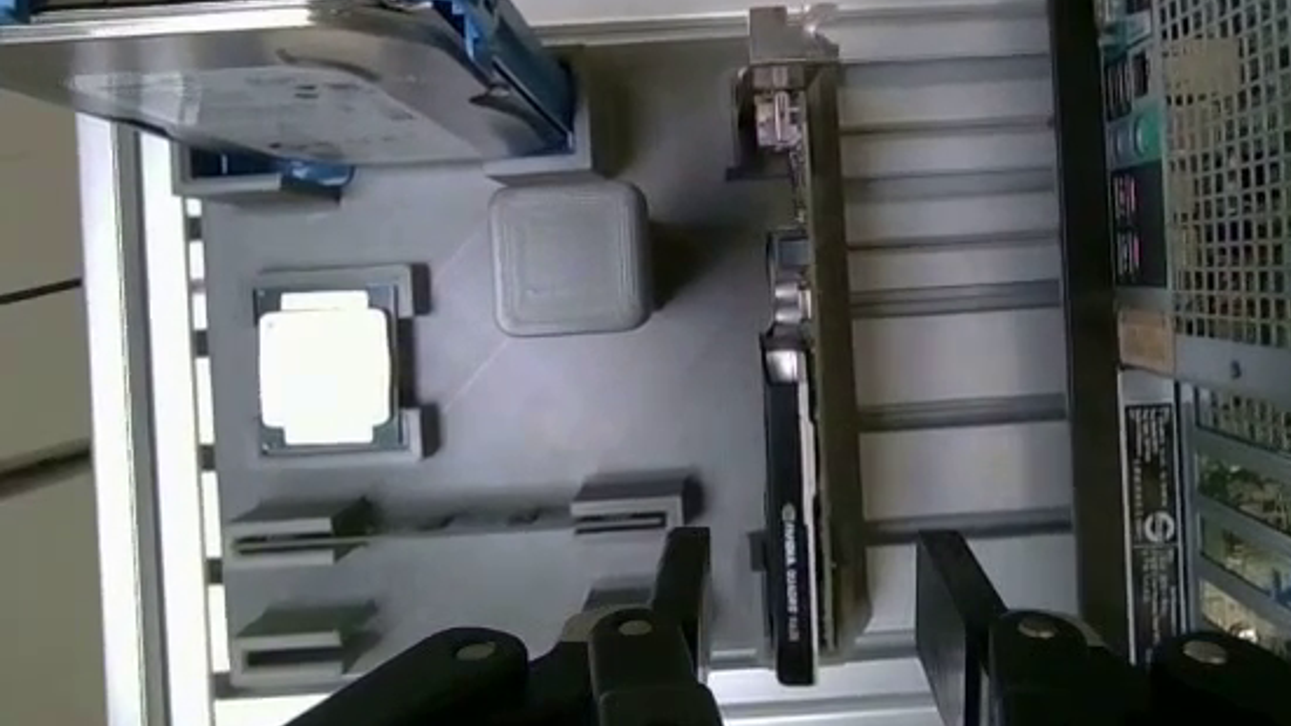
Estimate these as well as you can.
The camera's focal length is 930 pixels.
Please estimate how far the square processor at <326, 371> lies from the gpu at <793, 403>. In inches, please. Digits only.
6.2
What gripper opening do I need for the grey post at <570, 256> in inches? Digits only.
1.2
